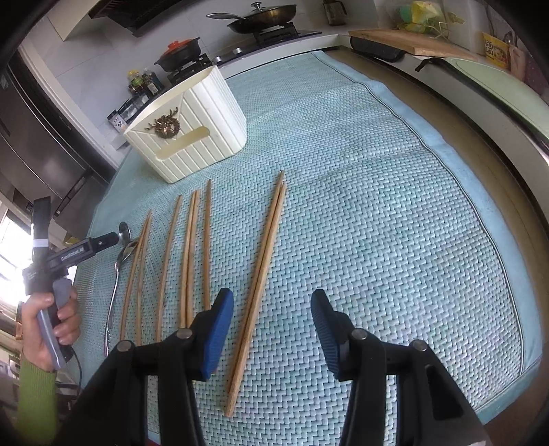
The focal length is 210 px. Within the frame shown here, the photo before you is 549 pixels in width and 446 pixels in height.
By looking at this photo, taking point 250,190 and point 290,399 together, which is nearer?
point 290,399

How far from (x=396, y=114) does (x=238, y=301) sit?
32.1 centimetres

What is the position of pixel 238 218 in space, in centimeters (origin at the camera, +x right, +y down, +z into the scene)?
(-3.6, -2.1, 23.0)

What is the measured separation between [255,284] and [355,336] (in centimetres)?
11.8

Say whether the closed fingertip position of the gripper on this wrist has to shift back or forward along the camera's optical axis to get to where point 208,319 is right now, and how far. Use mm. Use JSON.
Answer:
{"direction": "back", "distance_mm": 45}

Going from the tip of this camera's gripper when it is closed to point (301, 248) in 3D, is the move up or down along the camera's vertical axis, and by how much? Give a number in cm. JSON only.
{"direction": "up", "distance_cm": 2.7}

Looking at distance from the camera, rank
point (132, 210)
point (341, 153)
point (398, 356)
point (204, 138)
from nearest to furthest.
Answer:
point (398, 356)
point (341, 153)
point (204, 138)
point (132, 210)

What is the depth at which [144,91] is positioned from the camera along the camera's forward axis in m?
0.803

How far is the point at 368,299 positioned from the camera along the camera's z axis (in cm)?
14.2

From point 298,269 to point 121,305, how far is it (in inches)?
10.12

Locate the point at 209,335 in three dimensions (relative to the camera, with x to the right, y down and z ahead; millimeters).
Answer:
(-24, 39, 74)

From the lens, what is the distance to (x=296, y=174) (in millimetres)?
234

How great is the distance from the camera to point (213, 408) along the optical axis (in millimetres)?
133

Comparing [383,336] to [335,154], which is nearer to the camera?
[383,336]

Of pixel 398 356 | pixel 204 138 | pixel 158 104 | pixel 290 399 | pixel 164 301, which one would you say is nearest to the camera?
pixel 398 356

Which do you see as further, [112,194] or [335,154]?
[112,194]

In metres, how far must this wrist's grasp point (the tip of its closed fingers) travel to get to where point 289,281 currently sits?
0.047

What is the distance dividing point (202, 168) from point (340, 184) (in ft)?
0.719

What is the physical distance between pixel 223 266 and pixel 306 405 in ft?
0.484

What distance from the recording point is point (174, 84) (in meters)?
0.714

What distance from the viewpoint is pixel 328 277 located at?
16.3cm

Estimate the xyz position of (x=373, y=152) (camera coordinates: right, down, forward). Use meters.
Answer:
(0.118, -0.099, 0.211)

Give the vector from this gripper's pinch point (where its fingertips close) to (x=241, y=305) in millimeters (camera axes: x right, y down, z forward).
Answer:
(-28, 23, 48)

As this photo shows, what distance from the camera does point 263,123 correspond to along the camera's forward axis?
12.66 inches

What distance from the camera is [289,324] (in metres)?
0.155

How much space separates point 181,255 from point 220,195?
0.090 meters

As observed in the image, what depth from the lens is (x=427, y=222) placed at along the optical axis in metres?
0.151
